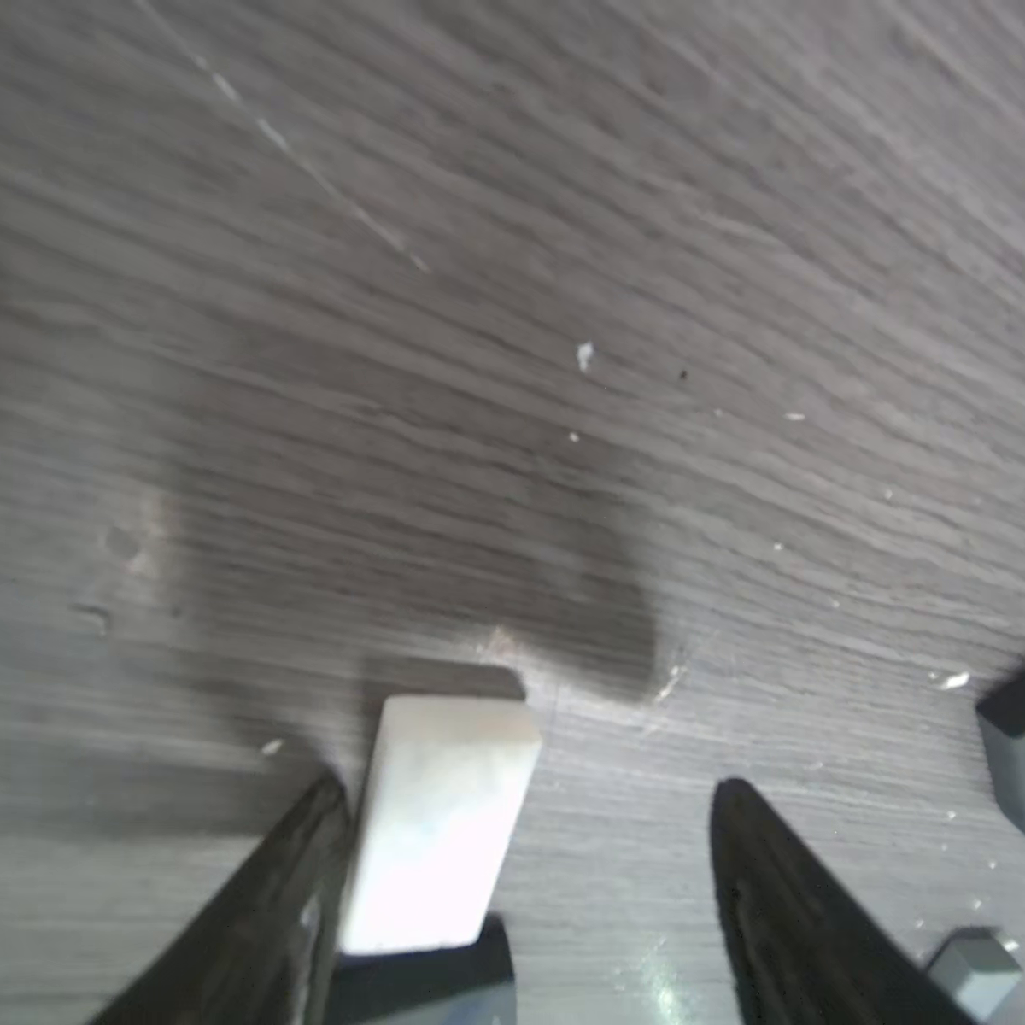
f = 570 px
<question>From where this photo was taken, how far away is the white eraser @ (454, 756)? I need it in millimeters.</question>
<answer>87 mm.</answer>
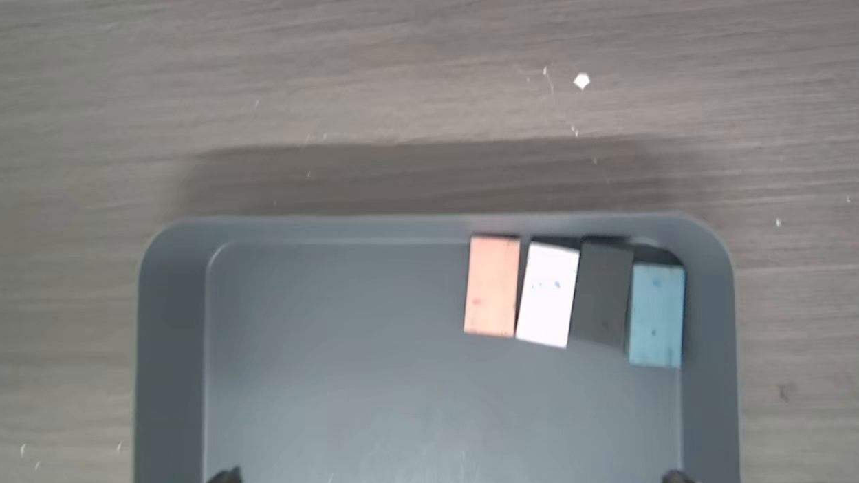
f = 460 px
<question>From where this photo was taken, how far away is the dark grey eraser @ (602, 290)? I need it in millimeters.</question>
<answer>224 mm.</answer>
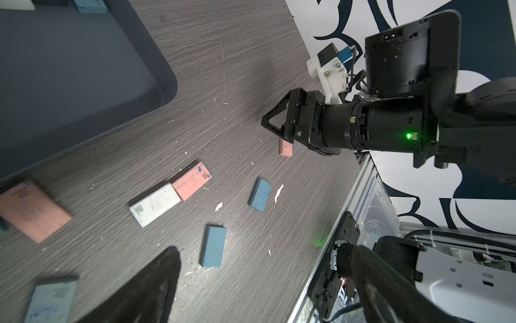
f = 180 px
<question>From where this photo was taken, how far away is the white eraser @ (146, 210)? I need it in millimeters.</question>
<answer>193 mm.</answer>
